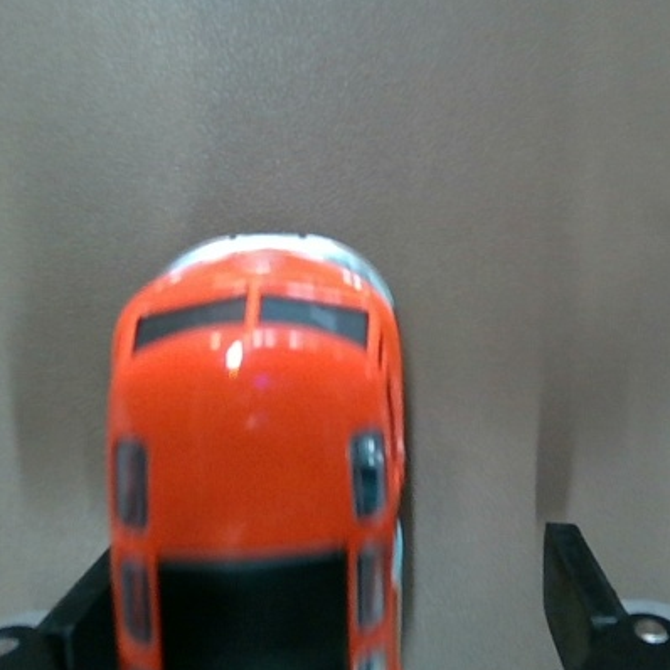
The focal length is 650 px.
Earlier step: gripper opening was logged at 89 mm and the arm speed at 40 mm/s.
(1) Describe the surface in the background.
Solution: It is a plain grey-brown surface with a fine texture and soft shadows.
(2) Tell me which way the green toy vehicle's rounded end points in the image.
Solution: Towards the top, but the toy is orange-red, not green.
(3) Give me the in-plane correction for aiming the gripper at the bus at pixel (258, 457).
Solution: left by 1.3 centimetres, then up by 4.0 centimetres
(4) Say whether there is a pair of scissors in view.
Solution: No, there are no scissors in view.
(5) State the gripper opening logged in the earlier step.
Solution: 89 mm
